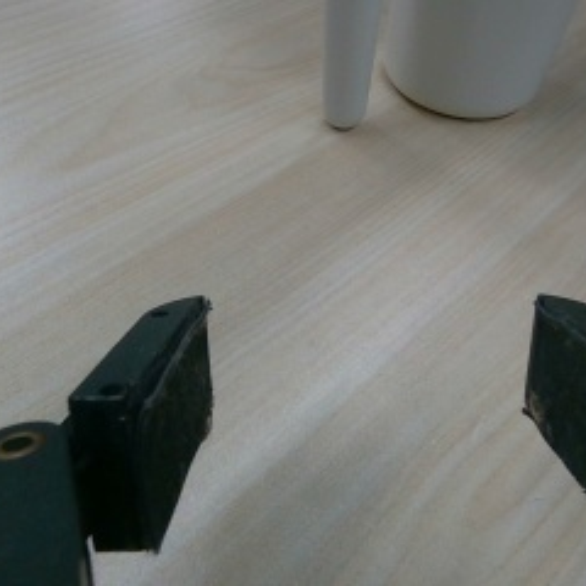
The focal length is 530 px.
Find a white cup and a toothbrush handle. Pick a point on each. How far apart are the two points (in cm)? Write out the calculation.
White cup: pixel (472, 47), depth ≈ 19.6 cm
Toothbrush handle: pixel (357, 69), depth ≈ 19.1 cm
Gap in the image plane ≈ 4.4 cm
Depth gap = 19.6 - 19.1 = 0.5 cm
Straight-line distance = sqrt(gap in the image plane^2 + depth gap^2) = sqrt(4.4^2 + 0.5^2) = 4.4 cm
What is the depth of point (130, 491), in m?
0.069
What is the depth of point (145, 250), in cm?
17.1
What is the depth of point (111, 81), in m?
0.223
